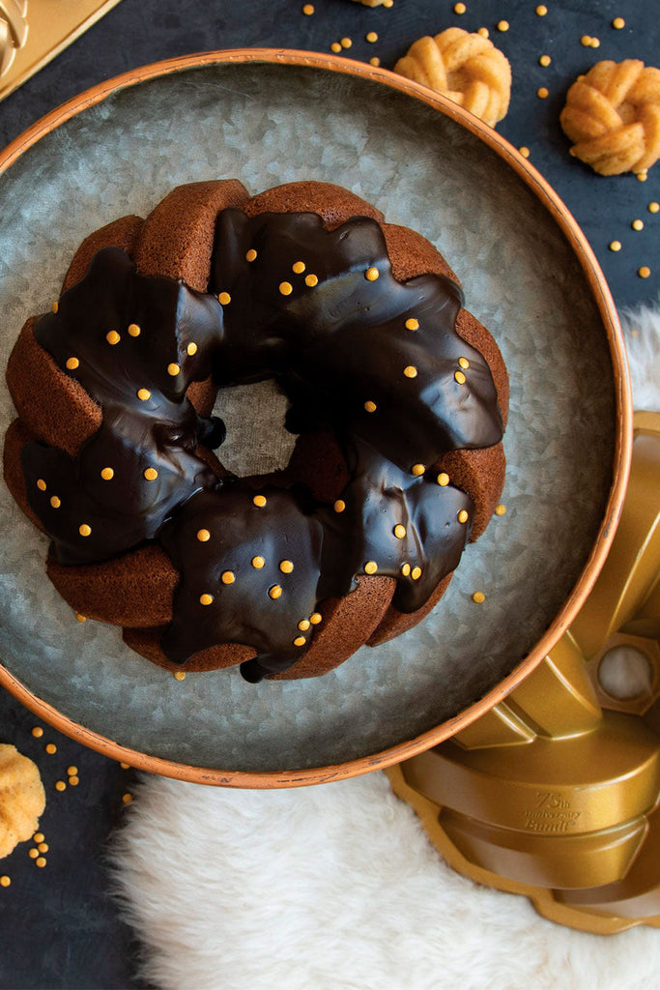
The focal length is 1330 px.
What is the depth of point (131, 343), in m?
0.522
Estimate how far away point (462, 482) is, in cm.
55.8
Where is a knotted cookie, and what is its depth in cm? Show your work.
Position in the image: (462, 72)
Endpoints: (412, 45), (509, 96)
Apparent size = √((509 - 412)² + (96 - 45)²) = 110 px
Physical size ≈ 5.7 cm
Distance = focal length × physical size / apparent size = 1330 × 5.7 / 110 = 68.9 cm
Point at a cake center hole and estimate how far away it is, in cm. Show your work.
Position in the image: (253, 428)
Endpoints: (248, 385), (259, 473)
Apparent size = √((259 - 248)² + (473 - 385)²) = 89 px
Physical size ≈ 4.1 cm
Distance = focal length × physical size / apparent size = 1330 × 4.1 / 89 = 61.3 cm
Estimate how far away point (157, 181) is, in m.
0.607
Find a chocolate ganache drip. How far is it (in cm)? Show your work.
Position in the image: (327, 383)
Endpoints: (30, 494), (485, 367)
Apparent size = √((485 - 30)² + (494 - 367)²) = 472 px
Physical size ≈ 19.0 cm
Distance = focal length × physical size / apparent size = 1330 × 19.0 / 472 = 53.5 cm
